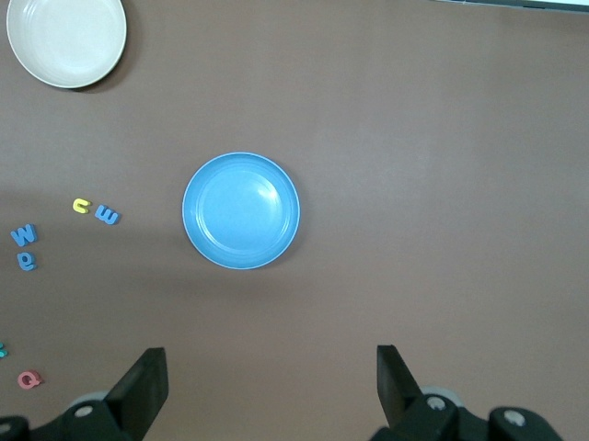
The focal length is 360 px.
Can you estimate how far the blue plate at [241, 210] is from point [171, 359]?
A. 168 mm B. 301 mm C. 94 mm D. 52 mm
B
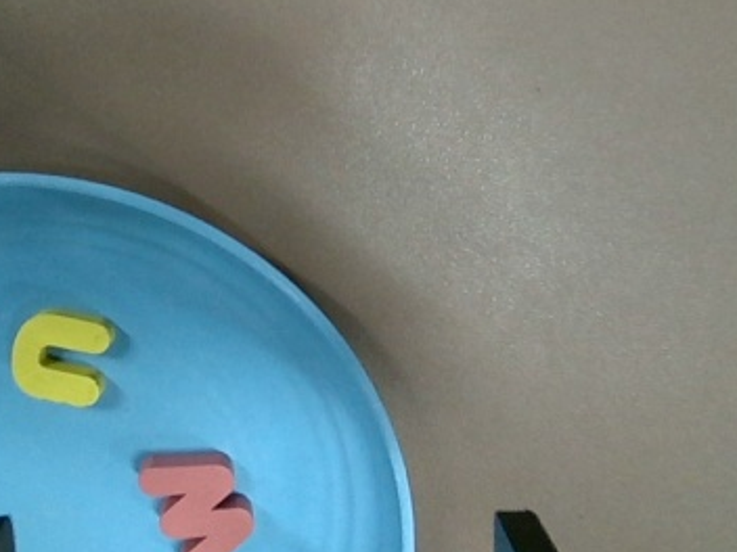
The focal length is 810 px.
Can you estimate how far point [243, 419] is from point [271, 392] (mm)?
11 mm
